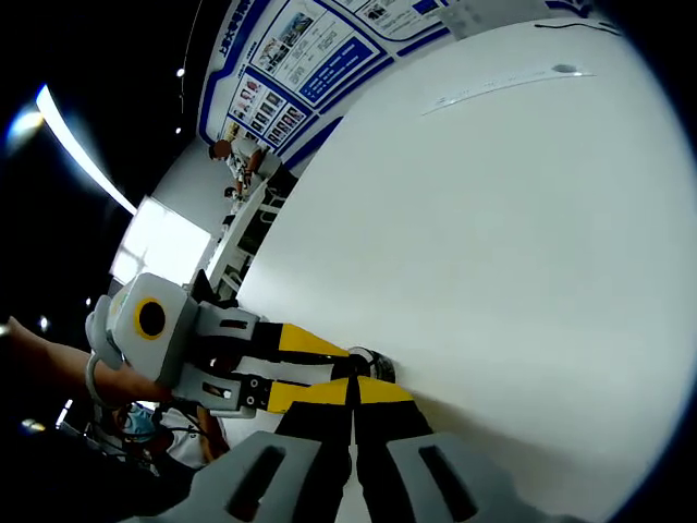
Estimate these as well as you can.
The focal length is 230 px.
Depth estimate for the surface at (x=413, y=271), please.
Approx. 6.6 inches
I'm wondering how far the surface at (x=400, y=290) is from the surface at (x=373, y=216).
Approx. 4.2 inches
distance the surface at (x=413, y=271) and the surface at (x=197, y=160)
Approx. 178.8 inches
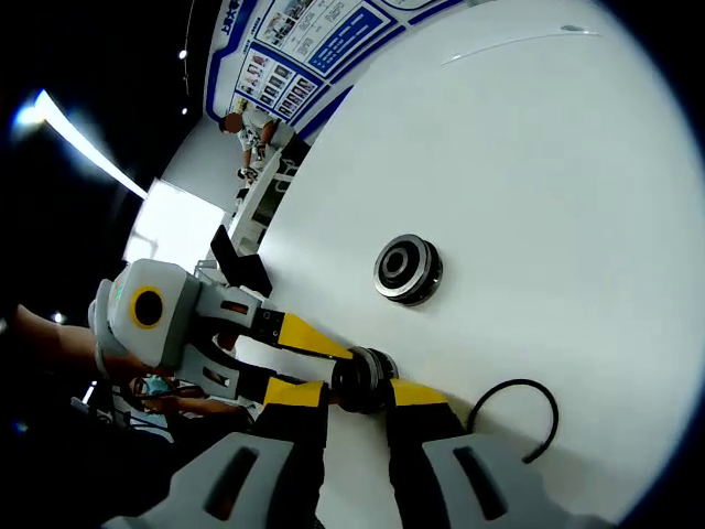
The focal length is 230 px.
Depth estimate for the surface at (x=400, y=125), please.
Approx. 9.8 inches
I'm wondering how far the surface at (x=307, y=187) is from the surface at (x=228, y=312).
Approx. 13.5 inches
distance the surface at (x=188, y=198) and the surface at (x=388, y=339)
Approx. 169.9 inches
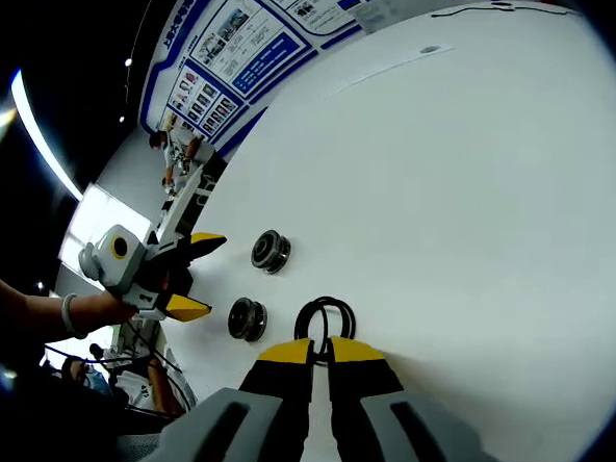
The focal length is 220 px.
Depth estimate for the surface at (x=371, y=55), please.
Approx. 15.9 inches
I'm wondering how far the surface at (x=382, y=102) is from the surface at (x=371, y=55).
Approx. 12.4 inches
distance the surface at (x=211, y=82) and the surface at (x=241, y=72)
Approx. 19.0 inches
